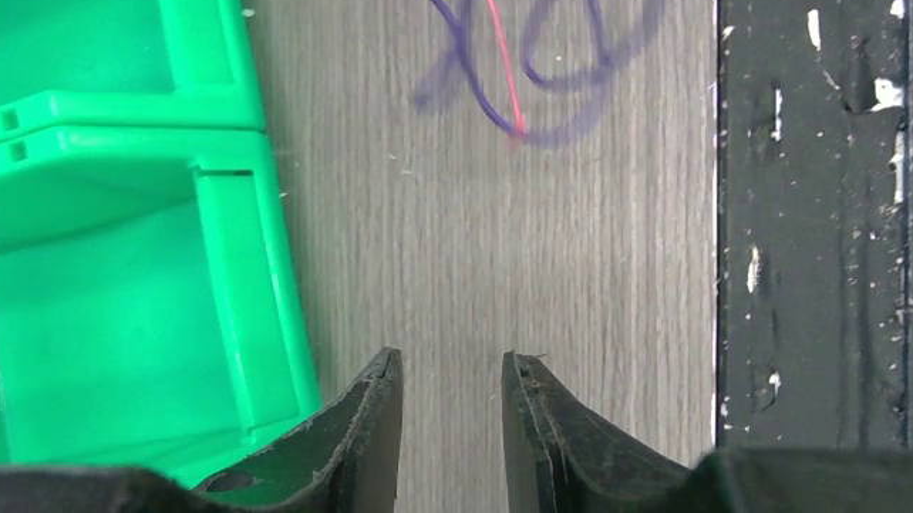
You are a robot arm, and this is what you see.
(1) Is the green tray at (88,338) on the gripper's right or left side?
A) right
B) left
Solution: B
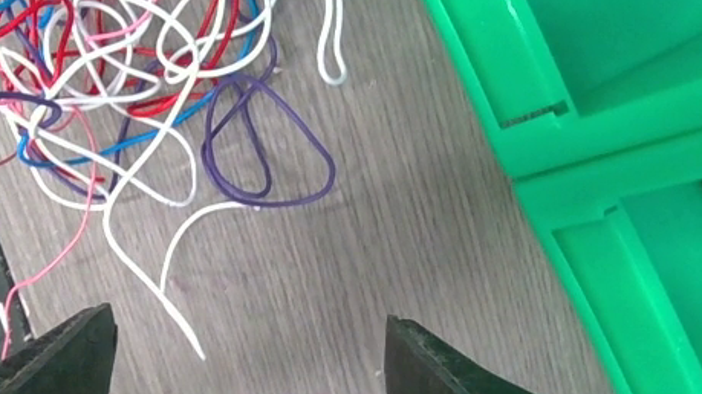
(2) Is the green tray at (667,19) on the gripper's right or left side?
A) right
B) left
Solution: A
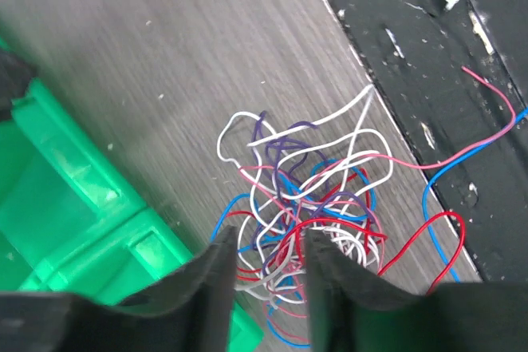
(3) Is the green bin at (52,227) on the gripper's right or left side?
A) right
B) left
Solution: B
